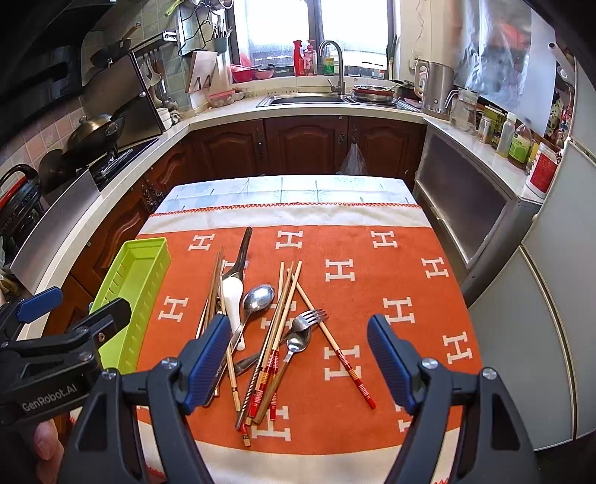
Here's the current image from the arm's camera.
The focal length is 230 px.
I need to know which is nearer the camera, the point at x=171, y=203 or the point at x=281, y=132.
The point at x=171, y=203 is closer to the camera.
Which is the far one, the point at x=251, y=382 or the point at x=289, y=92?
The point at x=289, y=92, I'd say.
Along the viewing direction, how far away is the point at x=422, y=195 in mm?
It's about 910 mm away.
